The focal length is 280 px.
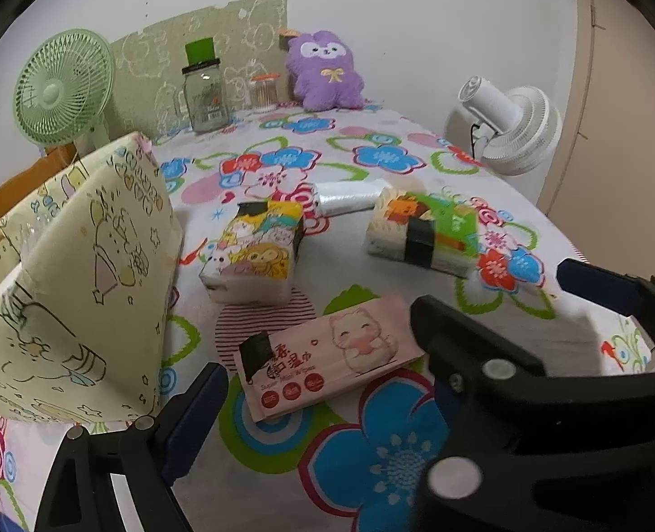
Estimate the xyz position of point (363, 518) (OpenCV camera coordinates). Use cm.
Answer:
(1.4, 9.9, 7.5)

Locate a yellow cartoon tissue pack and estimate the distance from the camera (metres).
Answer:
[257, 251], 0.151 metres

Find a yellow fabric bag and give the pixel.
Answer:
(83, 280)

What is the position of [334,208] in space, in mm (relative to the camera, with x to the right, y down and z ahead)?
(5, -43, 204)

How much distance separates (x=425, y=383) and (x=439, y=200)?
12.1cm

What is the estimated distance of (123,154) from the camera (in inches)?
4.57

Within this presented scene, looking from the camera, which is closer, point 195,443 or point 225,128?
point 195,443

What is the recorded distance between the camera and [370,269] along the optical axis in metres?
0.171

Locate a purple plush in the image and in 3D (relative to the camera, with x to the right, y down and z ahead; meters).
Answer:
(324,71), at (-0.006, -0.362, 0.425)

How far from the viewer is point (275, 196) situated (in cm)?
23.7

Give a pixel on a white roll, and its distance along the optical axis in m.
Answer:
(347, 195), 0.203 m

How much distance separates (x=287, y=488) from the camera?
0.282 feet

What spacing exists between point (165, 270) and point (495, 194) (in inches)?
11.54

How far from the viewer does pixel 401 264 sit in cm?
17.2

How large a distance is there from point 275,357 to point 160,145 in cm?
51.2

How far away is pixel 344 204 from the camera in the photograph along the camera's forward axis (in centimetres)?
20.4

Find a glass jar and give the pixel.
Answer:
(203, 96)

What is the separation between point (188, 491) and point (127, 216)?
13.6 centimetres

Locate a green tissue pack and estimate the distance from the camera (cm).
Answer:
(425, 231), 15.9 cm

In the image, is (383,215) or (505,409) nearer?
(505,409)

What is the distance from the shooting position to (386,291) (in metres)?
0.158

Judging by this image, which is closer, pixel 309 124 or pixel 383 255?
pixel 383 255

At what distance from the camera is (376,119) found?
413mm
